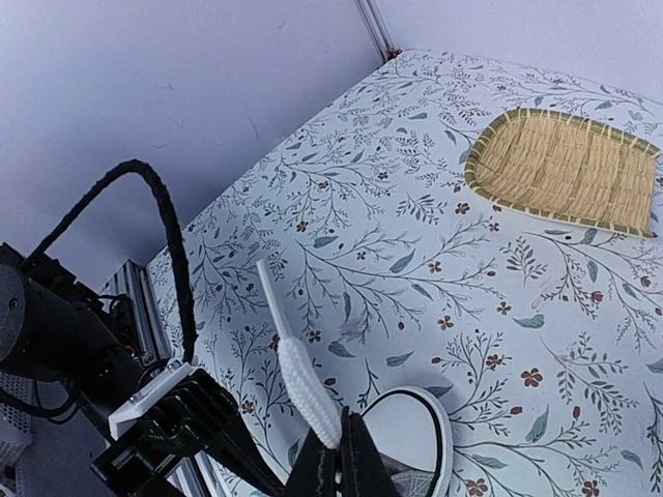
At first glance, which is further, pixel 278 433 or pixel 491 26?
pixel 491 26

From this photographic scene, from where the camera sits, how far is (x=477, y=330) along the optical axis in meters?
0.283

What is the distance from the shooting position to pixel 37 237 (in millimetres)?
514

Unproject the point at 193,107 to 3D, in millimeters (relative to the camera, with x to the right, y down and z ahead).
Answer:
(-259, -258, 584)

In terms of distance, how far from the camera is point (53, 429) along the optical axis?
43.8cm

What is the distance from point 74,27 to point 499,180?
26.23 inches

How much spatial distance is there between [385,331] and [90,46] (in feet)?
2.029

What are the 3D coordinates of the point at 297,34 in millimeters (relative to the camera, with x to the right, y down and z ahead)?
(-71, -424, 618)

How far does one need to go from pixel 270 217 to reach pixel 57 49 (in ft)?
1.544

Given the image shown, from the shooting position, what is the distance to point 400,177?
1.445ft

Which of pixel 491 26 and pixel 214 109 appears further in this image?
pixel 214 109

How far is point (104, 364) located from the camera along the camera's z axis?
189 mm

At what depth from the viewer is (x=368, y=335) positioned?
32.7 centimetres

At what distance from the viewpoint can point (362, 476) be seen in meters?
0.062

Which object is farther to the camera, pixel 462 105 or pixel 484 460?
pixel 462 105

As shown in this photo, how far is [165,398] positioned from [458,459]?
21.8cm

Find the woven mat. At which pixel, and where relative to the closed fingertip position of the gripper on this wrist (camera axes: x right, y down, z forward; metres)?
(565, 171), offset (0.253, -0.135, 0.230)

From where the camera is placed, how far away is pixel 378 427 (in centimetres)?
22.9
